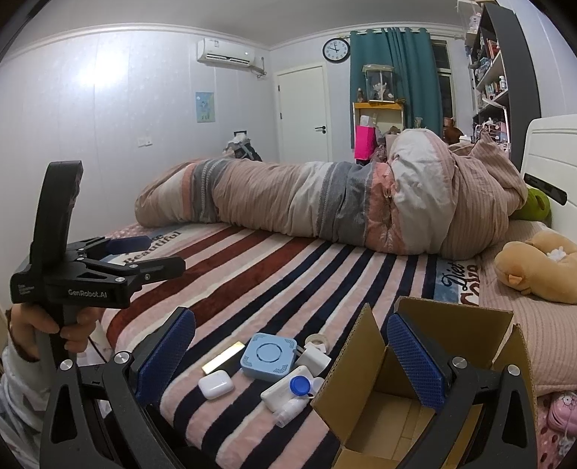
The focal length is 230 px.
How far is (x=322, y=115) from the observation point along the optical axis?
9.984 ft

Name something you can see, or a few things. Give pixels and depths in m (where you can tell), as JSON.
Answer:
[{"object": "blue cap", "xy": [299, 385], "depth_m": 0.269}, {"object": "white charger", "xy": [313, 357], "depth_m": 0.308}, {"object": "tape roll", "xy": [317, 340]}, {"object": "gold bar", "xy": [223, 357], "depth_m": 0.339}, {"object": "white earbud case", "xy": [216, 384], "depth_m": 0.283}, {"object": "open empty cardboard box", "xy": [386, 413], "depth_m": 0.224}]

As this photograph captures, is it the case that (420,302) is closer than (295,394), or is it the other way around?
(420,302)

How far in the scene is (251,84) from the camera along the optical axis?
9.507 feet

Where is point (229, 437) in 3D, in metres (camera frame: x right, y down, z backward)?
(-0.081, 0.274, -0.212)

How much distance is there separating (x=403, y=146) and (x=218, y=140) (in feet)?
8.661

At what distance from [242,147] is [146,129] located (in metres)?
1.171

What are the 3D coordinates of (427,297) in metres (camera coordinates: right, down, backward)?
(0.326, 0.145, -0.454)

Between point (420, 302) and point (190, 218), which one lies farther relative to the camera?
point (190, 218)

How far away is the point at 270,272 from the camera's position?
610 mm

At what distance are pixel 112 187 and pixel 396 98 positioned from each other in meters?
3.308

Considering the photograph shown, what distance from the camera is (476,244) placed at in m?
0.498

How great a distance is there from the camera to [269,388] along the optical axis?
0.274m

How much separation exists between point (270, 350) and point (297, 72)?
12.321 feet

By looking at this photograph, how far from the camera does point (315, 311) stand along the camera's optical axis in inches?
18.03

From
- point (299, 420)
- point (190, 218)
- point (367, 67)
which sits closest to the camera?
point (299, 420)

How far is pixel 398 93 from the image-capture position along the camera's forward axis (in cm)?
219.9

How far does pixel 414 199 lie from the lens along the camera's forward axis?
527mm
